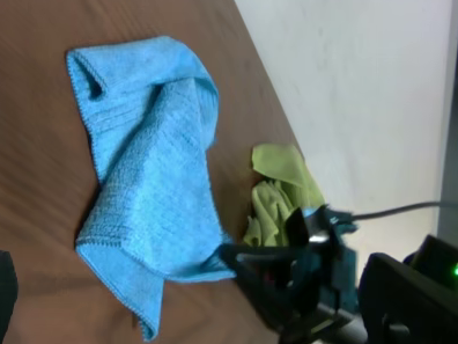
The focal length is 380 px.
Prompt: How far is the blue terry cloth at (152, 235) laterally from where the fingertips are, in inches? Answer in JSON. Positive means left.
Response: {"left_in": 0.9}

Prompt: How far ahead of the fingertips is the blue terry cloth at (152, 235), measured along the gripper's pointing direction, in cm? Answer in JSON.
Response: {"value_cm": 15.5}

